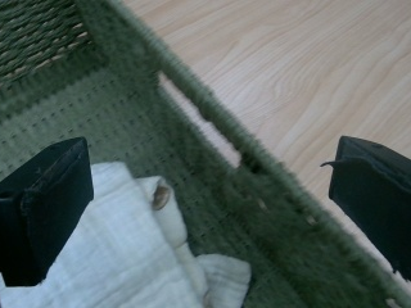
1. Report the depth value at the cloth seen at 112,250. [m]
0.17 meters
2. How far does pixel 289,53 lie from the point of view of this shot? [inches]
12 inches
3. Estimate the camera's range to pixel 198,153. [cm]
20 centimeters
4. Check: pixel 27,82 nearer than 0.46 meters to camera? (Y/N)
Y
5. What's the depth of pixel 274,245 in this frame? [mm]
184 millimeters
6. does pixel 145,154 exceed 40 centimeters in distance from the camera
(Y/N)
N
